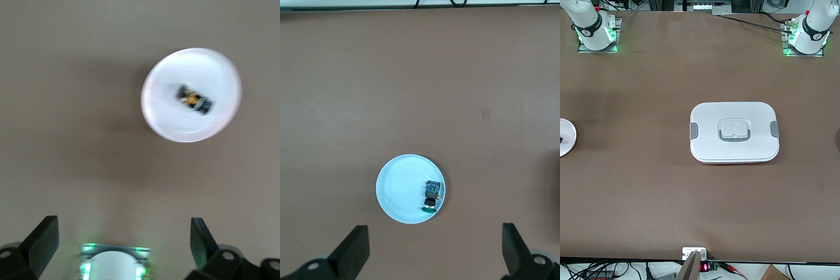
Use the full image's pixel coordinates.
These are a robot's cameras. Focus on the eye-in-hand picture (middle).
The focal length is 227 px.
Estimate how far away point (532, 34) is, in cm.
58.4
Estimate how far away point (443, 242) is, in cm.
61.0
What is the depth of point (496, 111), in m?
0.594
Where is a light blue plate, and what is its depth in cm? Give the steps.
Location: (398, 185)
Edges: (375, 188), (446, 188)
Size in the image = 446 - 375 = 71 px
True size ≈ 18.6 cm
Depth = focal length × true size / size in the image = 227 × 18.6 / 71 = 59.5 cm
